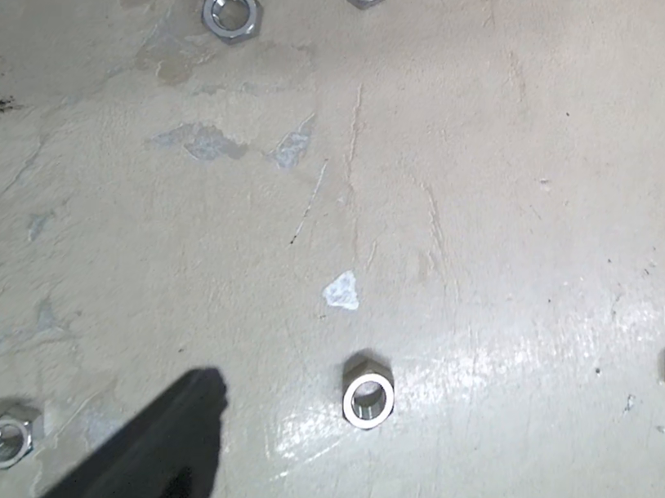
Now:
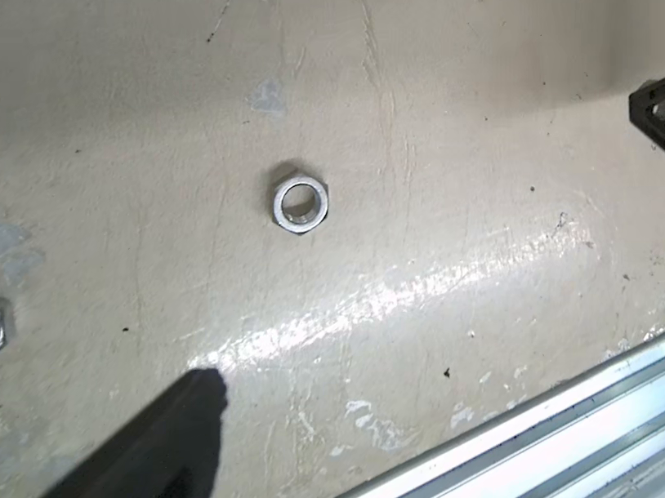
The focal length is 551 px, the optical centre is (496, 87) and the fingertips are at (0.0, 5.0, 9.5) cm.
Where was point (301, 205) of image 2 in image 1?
[370, 396]
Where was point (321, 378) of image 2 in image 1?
out of view
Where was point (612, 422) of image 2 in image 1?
out of view
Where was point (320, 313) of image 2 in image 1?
out of view
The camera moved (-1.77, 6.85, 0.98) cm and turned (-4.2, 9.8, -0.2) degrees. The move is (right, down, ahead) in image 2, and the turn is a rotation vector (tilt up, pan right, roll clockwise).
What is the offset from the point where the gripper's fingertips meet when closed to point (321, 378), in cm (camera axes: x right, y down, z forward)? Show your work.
Same point in image 1: out of view, so can't triangulate
Depth ≈ 24.9 cm
Right of the camera ≈ -7.9 cm
Down from the camera ≈ 12.4 cm
Offset = (right, down, depth) - fingertips = (-7.9, 12.4, 24.9) - (0.0, 5.0, 9.5) = (-7.9, 7.4, 15.4) cm
Between the fingers? no
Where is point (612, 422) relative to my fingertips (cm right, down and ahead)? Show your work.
Same point in image 1: out of view, so can't triangulate
Depth ≈ 31.6 cm
Right of the camera ≈ 6.7 cm
Down from the camera ≈ 18.1 cm
Offset = (right, down, depth) - fingertips = (6.7, 18.1, 31.6) - (0.0, 5.0, 9.5) = (6.7, 13.1, 22.1) cm
Between the fingers? no
